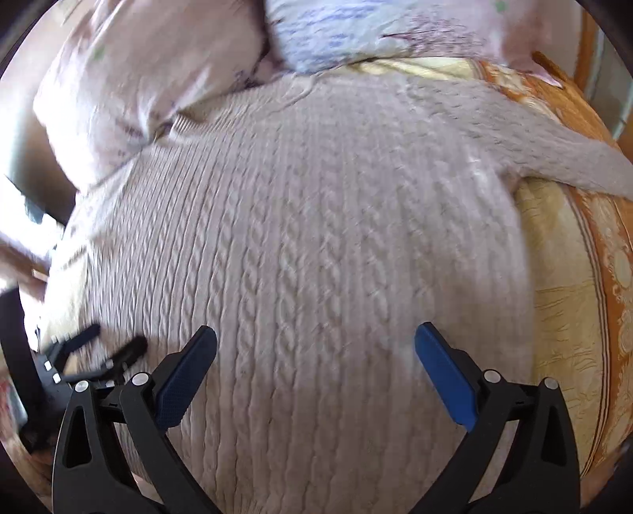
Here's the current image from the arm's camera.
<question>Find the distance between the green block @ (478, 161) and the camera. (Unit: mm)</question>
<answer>I can't see the green block here.</answer>
<question>Along the camera's optical axis, how much farther is point (418, 223) than point (312, 419) (mm)?</question>
<answer>Roughly 29 mm.</answer>
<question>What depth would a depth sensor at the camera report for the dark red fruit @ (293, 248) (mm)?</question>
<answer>I can't see the dark red fruit here.</answer>
<question>In terms of distance to the camera, which is greater: the sweater @ (316, 237) or point (372, 452)?</question>
<answer>The sweater @ (316, 237).</answer>
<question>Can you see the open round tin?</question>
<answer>Nope.</answer>
<question>How far off is point (332, 167) from point (266, 212) (mm)?</question>
<answer>Roughly 64 mm.</answer>
